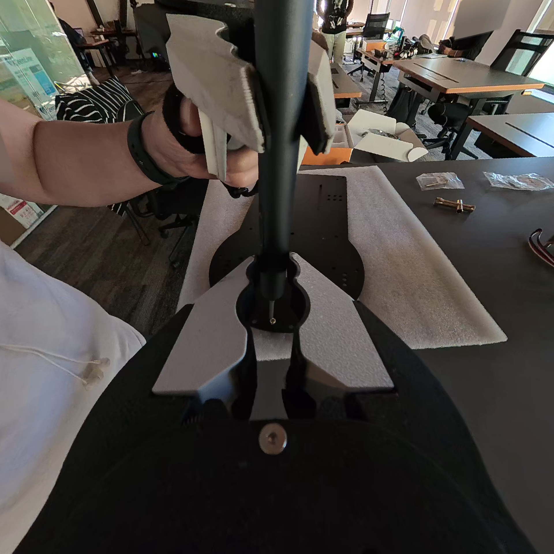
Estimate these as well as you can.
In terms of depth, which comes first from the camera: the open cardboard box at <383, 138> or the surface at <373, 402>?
Of the open cardboard box at <383, 138> and the surface at <373, 402>, the camera is closer to the surface at <373, 402>.
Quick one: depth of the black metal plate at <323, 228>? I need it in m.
The range from the camera to the black metal plate at <323, 228> is 0.283 m.
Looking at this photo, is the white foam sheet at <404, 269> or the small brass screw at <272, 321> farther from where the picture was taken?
Comparing how far the white foam sheet at <404, 269> and the small brass screw at <272, 321> are from the camera, the farther is the white foam sheet.
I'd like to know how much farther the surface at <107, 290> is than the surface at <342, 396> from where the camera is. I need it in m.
Compared with the surface at <342, 396>, the surface at <107, 290> is farther from the lens by 1.514 m.
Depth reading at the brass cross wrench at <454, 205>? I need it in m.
Along the camera's viewing axis, the brass cross wrench at <454, 205> is 0.308 m out.
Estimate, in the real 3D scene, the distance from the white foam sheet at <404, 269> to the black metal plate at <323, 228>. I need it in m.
The straight-line distance between the white foam sheet at <404, 269> and the black metal plate at <323, 228> is 0.101 m.
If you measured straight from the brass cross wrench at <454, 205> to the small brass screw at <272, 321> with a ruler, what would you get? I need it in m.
From the brass cross wrench at <454, 205> to the small brass screw at <272, 321> it is 0.296 m.
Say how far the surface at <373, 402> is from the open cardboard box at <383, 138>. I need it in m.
The distance from the surface at <373, 402> to the open cardboard box at <383, 138> is 1.248 m.
